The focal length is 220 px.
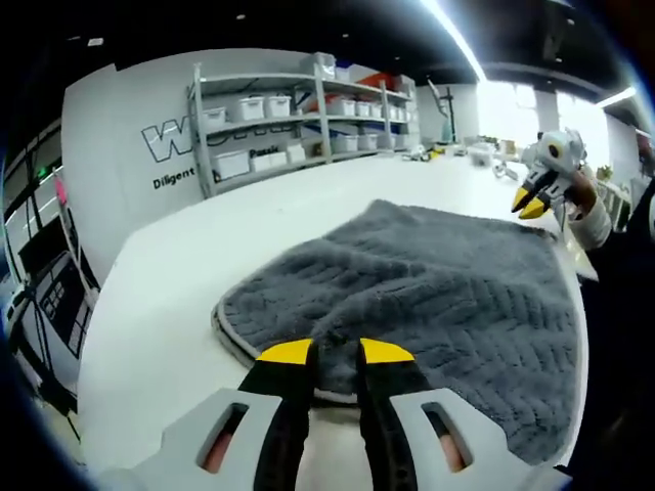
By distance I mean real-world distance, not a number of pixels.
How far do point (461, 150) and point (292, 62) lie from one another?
2.82 metres

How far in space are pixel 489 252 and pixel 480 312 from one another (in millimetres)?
120

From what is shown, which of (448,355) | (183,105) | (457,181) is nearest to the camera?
(448,355)

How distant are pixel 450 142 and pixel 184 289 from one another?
2.22 m

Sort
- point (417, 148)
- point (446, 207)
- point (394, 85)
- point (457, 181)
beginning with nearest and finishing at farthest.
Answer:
point (446, 207) → point (457, 181) → point (417, 148) → point (394, 85)

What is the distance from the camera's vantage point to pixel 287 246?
12.73 inches

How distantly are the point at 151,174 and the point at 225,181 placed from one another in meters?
0.96

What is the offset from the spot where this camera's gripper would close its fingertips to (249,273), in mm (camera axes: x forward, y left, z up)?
(142, 104, 13)

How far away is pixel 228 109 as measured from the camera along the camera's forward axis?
180.3 centimetres

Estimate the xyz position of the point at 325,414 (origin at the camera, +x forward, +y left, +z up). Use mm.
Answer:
(104, 3, -105)

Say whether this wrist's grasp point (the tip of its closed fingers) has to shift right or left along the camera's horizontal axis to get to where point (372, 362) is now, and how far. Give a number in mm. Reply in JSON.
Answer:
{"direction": "right", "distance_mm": 20}

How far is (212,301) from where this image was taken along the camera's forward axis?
219mm

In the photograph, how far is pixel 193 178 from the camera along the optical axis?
6.889 feet

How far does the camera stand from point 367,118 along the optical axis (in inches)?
116.45

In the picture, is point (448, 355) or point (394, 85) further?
point (394, 85)

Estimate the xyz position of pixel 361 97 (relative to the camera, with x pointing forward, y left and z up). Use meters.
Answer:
(3.318, -0.563, 2.718)

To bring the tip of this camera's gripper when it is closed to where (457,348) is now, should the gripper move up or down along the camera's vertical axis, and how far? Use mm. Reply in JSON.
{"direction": "down", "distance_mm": 21}

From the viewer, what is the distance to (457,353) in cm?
11.5

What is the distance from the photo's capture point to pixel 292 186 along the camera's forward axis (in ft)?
2.53

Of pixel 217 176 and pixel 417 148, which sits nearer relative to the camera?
pixel 417 148

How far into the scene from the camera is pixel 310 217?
0.43 metres

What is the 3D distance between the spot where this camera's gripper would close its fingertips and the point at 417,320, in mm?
67

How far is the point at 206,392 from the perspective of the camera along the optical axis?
0.383 feet

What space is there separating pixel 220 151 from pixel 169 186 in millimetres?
752

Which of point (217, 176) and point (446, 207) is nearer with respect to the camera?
point (446, 207)

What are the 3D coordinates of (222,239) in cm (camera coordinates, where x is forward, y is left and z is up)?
(38.4, 21.1, 1.0)

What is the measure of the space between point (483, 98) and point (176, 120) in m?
6.25
